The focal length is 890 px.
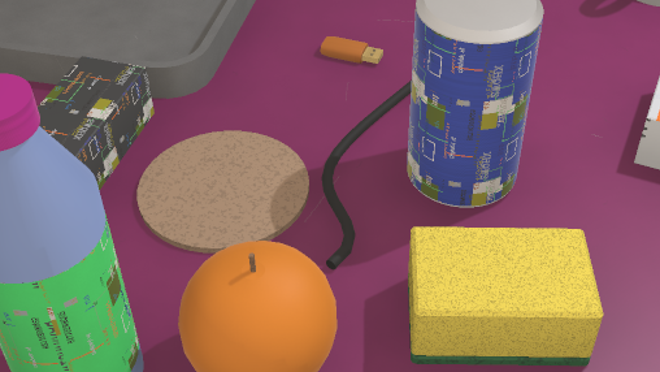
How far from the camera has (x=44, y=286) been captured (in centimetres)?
35.4

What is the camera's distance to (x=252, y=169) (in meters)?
0.539

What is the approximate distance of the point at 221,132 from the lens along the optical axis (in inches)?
22.26

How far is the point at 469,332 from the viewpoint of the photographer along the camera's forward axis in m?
0.420

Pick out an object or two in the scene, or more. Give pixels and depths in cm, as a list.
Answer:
- coaster (222, 190): 52.6 cm

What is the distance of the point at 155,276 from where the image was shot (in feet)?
1.590

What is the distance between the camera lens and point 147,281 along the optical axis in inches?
18.98

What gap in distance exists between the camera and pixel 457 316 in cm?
41.2

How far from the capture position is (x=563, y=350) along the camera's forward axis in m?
0.427
